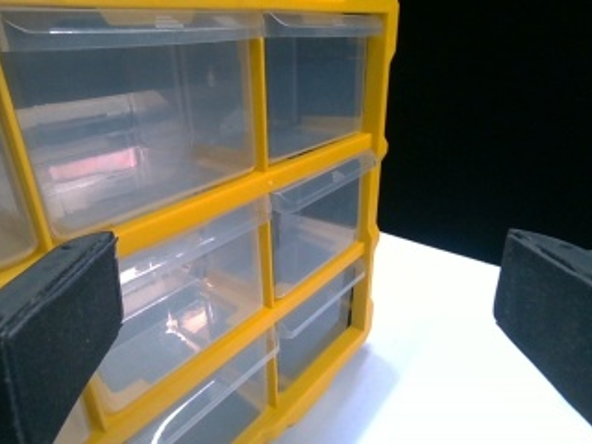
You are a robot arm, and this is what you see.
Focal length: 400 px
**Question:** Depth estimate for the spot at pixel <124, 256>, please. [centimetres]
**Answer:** 16.5 cm.

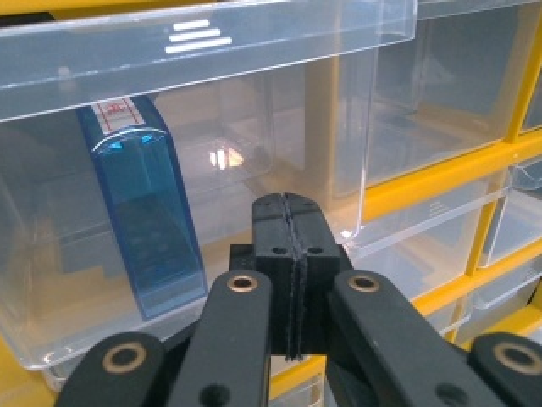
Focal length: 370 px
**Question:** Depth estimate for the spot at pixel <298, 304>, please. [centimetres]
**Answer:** 8.6 cm.

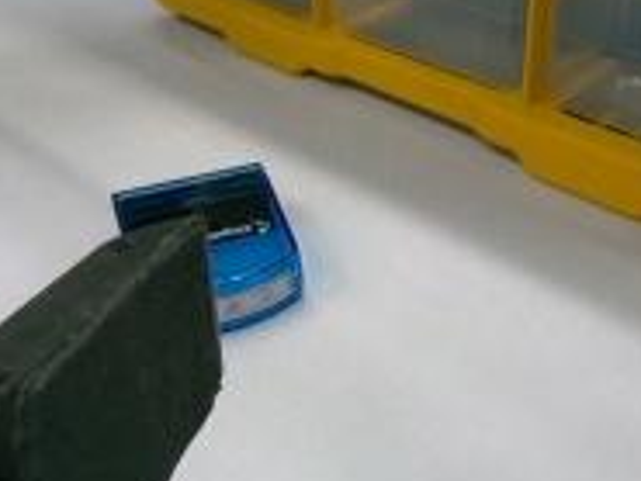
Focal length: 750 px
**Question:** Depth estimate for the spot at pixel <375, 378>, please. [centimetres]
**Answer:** 21.4 cm.

